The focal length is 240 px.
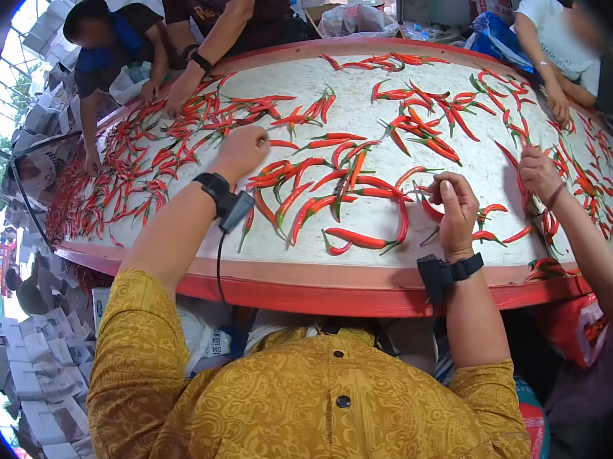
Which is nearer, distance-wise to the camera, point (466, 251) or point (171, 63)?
point (466, 251)

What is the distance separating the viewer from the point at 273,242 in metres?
0.402

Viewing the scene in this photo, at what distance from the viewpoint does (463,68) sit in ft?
1.355

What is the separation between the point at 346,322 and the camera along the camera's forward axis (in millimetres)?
423

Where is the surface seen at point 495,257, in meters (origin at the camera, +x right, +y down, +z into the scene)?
(0.339, 0.048, 0.321)

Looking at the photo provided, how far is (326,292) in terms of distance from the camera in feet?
1.157

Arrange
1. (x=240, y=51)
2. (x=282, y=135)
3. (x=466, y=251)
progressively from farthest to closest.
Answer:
(x=240, y=51), (x=282, y=135), (x=466, y=251)

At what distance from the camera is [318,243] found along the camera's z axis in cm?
38.9

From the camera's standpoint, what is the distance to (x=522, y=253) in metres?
0.305

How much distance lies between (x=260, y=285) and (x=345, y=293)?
0.137m

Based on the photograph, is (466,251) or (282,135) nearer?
(466,251)

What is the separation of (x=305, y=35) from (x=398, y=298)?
863mm

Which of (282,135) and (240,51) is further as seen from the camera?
(240,51)

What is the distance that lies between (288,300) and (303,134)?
0.317 m

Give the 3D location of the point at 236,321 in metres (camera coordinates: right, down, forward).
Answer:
(-0.222, 0.294, 0.691)

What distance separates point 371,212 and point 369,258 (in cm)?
7.7

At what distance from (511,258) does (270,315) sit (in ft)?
1.740

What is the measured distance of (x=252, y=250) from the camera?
405 mm

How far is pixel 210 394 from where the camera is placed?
0.164m

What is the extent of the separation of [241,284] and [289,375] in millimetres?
208

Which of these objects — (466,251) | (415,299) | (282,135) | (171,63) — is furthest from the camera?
(171,63)

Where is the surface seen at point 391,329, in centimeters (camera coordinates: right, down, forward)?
(17.4, 20.1, 42.5)

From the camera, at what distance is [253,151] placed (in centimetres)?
36.6
